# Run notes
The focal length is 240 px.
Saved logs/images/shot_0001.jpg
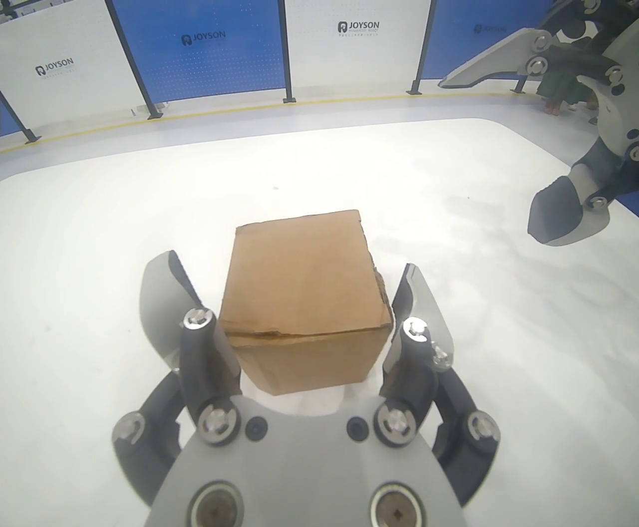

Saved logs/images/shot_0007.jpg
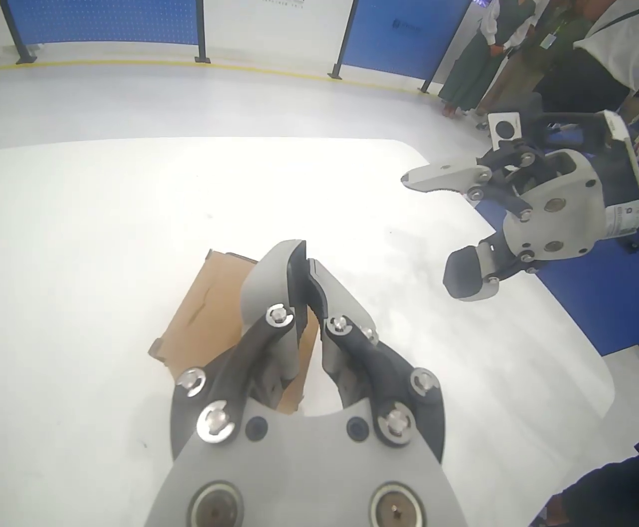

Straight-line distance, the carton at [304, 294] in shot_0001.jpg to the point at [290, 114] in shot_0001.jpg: 276.6 cm.
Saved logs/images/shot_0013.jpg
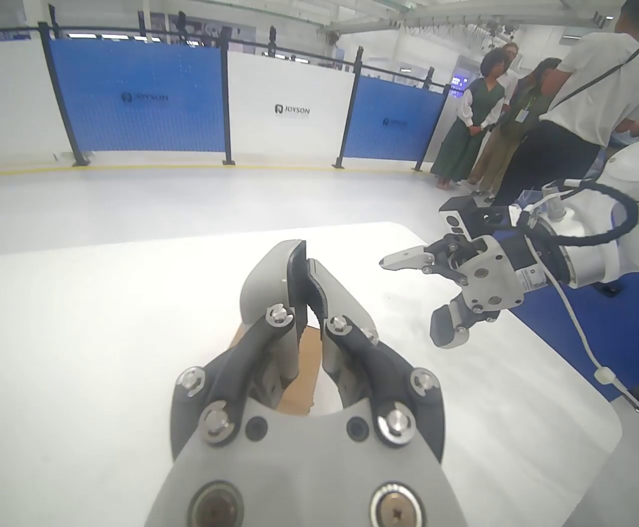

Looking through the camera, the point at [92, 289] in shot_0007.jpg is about 22.0 cm away.
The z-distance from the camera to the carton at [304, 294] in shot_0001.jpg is 11.6 cm.
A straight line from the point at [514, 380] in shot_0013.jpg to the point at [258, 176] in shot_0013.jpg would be 274.2 cm long.
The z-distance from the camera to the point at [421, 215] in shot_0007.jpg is 40.5 cm.
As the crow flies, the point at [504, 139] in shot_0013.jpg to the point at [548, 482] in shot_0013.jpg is 352.0 cm.
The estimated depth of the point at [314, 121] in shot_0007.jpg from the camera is 198.7 cm.
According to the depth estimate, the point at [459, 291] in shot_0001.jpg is 21.6 cm from the camera.
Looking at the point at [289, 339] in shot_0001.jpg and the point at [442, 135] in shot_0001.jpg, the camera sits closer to the point at [289, 339] in shot_0001.jpg.
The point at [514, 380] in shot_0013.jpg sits 33.5 cm from the camera.
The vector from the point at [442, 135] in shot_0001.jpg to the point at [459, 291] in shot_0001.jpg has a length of 34.8 cm.
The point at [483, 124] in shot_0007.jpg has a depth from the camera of 280.5 cm.
